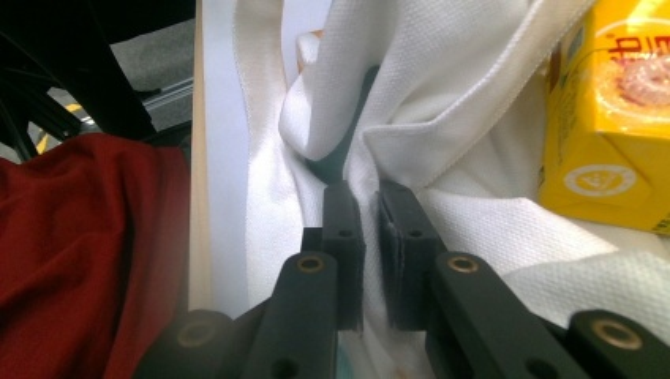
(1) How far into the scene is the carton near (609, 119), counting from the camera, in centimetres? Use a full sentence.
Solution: The depth of the carton near (609, 119) is 7 centimetres.
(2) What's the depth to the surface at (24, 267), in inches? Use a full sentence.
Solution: The camera is separated from the surface at (24, 267) by 7 inches.
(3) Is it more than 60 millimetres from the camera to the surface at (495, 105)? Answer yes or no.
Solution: yes
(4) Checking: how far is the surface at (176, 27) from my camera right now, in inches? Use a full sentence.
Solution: From the lens, the surface at (176, 27) is about 58 inches away.
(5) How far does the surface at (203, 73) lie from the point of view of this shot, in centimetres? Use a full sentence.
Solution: In camera coordinates, the surface at (203, 73) has a depth of 20 centimetres.
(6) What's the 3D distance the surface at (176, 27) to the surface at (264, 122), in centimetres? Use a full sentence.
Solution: Measured point to point, the surface at (176, 27) and the surface at (264, 122) are 162 centimetres apart.
